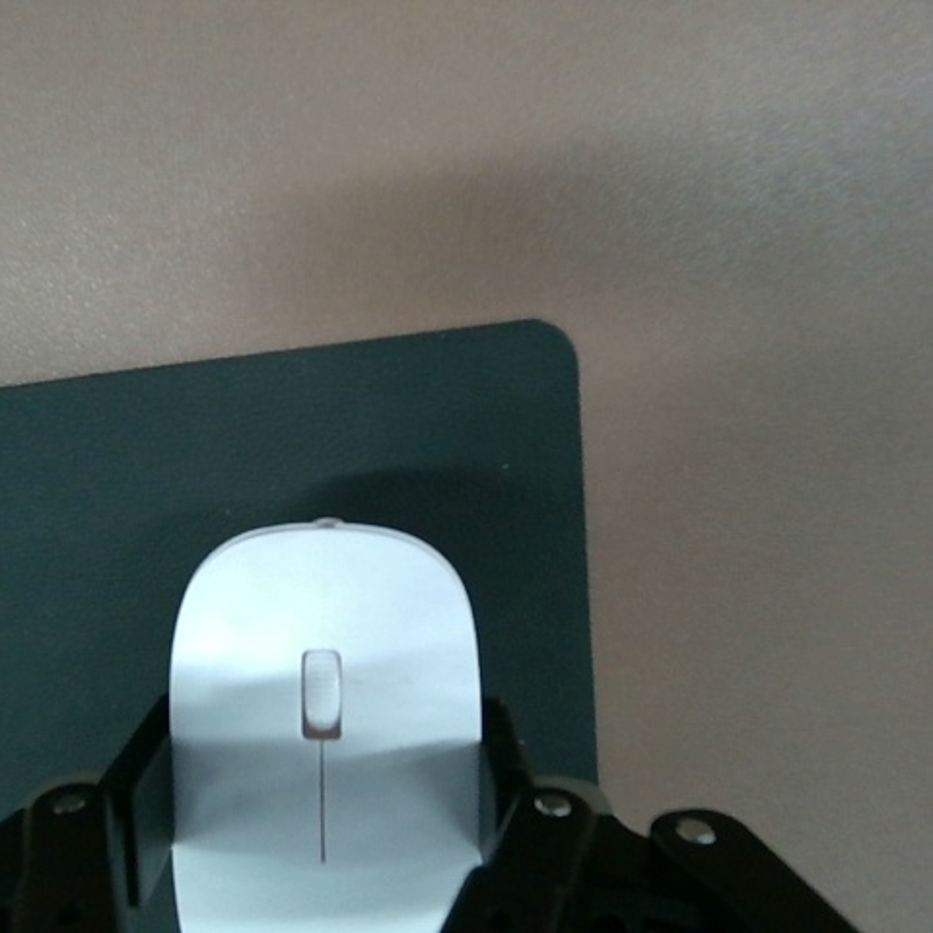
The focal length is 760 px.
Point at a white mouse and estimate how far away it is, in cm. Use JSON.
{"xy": [325, 681], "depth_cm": 12.8}
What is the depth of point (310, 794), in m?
0.130
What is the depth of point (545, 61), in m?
0.154
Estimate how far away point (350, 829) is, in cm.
13.1
